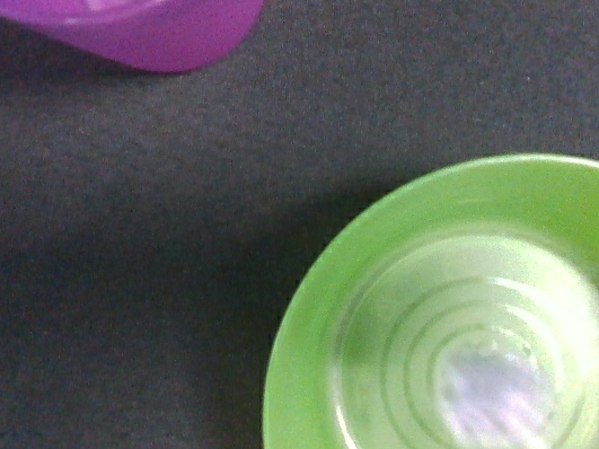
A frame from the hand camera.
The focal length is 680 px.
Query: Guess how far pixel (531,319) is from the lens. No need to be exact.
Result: The depth is 0.20 m.
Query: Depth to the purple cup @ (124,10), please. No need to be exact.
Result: The depth is 0.12 m.
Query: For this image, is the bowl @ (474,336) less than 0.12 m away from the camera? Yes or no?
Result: no
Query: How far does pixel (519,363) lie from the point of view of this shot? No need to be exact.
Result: Approximately 0.20 m.
